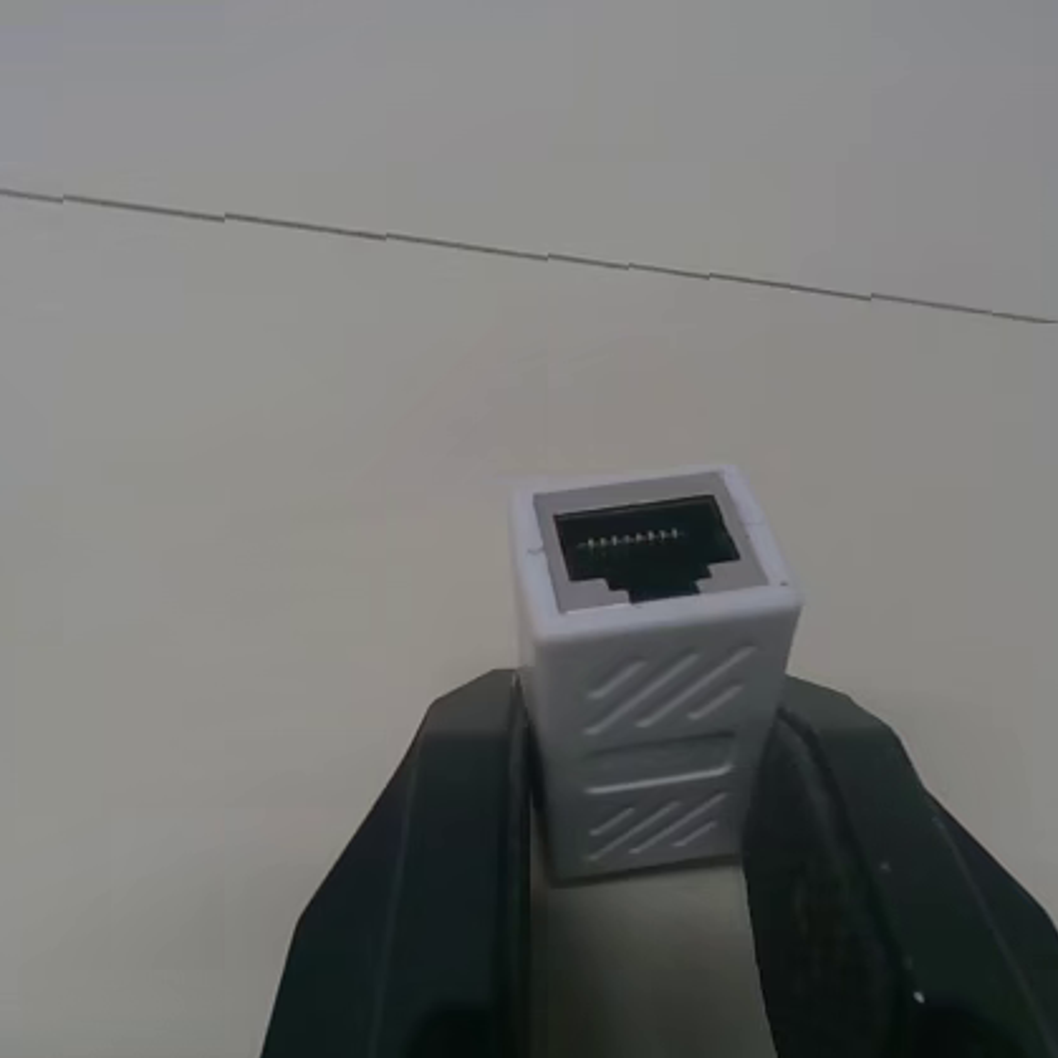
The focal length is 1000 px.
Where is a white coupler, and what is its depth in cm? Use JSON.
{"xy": [650, 662], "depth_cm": 7.8}
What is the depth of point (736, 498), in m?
0.08
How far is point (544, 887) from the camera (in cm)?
9.9
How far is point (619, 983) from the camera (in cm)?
9.4
